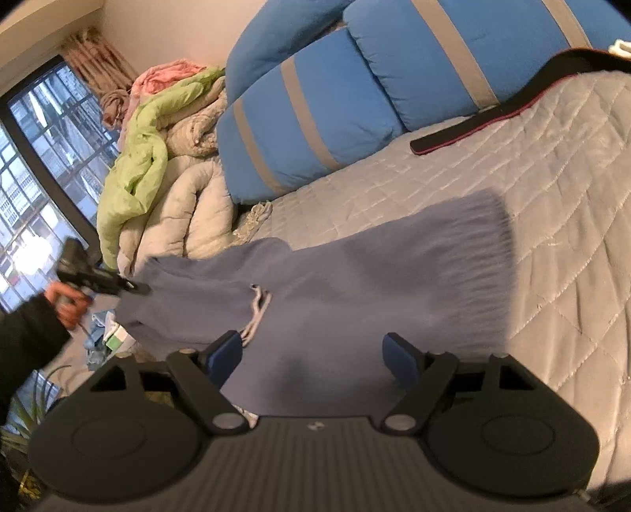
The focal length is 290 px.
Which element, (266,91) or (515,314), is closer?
(515,314)

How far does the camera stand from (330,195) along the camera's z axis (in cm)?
58.7

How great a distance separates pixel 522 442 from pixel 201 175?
952 mm

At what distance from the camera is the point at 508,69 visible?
306 mm

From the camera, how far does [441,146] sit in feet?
1.327

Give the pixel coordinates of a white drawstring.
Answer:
(256, 311)

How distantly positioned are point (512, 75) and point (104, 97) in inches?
74.13

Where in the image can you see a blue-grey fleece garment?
[355,275]

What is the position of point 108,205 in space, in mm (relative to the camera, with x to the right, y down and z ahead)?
(-587, -177, 677)

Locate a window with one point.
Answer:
(34,165)

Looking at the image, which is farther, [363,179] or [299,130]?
[299,130]

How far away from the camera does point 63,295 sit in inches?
14.20

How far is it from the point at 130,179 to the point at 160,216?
15.0 cm

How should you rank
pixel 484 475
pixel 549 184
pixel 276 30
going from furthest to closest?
1. pixel 276 30
2. pixel 549 184
3. pixel 484 475

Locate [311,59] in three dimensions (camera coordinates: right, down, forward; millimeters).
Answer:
(-5, -484, 560)

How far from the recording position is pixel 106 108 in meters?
1.184

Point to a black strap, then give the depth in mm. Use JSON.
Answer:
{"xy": [492, 114], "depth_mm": 340}

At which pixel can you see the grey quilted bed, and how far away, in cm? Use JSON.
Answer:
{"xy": [553, 188], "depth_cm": 18.4}

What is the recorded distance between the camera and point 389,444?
0.159 ft

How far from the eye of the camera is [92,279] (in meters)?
0.382

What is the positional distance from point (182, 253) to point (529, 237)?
2.854ft

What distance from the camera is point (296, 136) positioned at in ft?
2.190
